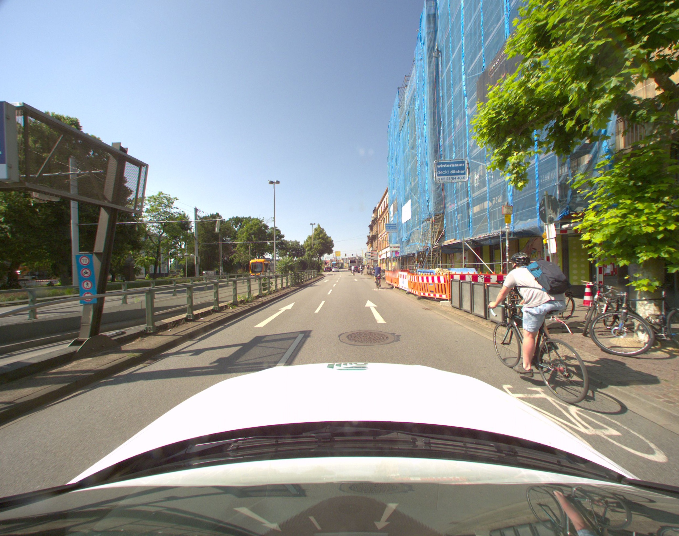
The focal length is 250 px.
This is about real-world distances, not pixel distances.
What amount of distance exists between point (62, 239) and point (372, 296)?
26.1m

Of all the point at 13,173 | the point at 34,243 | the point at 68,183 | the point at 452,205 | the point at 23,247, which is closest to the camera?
the point at 13,173

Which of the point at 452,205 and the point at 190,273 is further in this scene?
the point at 190,273

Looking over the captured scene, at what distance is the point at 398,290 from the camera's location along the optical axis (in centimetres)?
1585

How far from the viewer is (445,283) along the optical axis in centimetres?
1088

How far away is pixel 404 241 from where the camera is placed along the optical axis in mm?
26269

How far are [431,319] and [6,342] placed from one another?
11058 millimetres

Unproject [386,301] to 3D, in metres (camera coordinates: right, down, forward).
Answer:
(1.92, 1.56, 11.58)

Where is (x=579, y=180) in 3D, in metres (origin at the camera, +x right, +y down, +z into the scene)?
(4.63, -1.68, 5.00)

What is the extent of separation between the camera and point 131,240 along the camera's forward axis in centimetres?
2586

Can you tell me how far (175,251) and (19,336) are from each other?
5866 cm

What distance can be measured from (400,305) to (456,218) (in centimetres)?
671

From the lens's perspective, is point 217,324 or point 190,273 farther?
point 190,273

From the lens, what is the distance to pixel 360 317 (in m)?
7.67

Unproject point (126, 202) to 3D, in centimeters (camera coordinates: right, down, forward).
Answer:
(-463, -134, 541)

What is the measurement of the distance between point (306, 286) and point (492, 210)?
16.0m

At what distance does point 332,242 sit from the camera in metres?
72.8

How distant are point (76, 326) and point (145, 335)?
5.03m

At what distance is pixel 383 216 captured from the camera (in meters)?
53.7

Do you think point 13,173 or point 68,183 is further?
point 68,183

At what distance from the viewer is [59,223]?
70.2 ft

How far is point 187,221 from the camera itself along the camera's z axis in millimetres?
19076

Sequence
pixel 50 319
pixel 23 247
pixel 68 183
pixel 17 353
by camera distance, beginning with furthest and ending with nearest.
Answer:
pixel 23 247 → pixel 50 319 → pixel 17 353 → pixel 68 183
